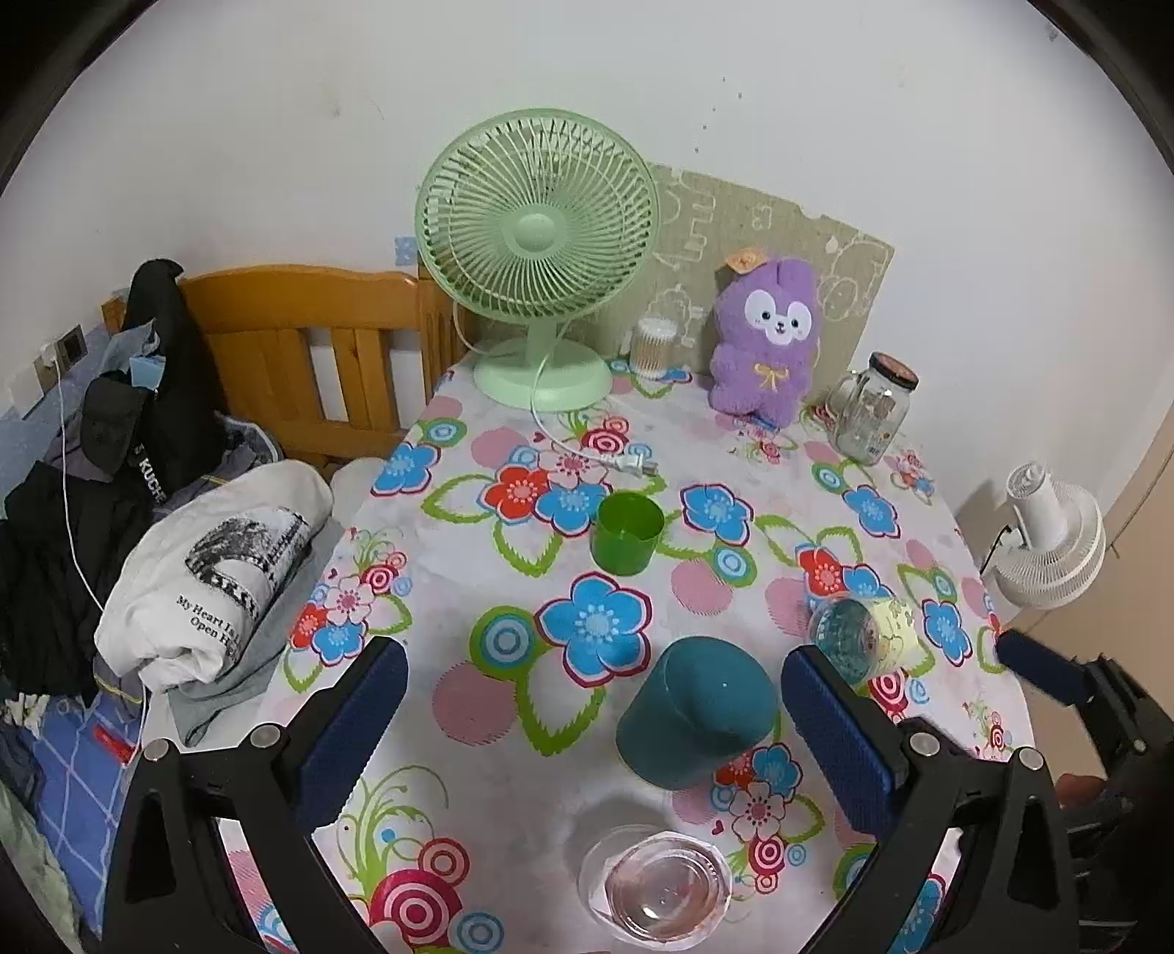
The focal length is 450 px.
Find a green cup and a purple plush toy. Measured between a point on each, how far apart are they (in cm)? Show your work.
Green cup: pixel (629, 544), depth ≈ 32.9 cm
Purple plush toy: pixel (768, 316), depth ≈ 48.1 cm
Difference in the image plane ≈ 32.0 cm
Depth difference = 48.1 - 32.9 = 15.2 cm
Straight-line distance = √(difference in the image plane² + depth difference²) = √(32.0² + 15.2²) = 35.4 cm
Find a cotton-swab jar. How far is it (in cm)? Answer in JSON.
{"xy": [654, 336], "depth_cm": 54.5}
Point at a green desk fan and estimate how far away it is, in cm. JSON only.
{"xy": [536, 210], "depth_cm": 30.6}
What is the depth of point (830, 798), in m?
0.237
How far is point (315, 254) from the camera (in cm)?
51.0
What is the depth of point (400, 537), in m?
0.350
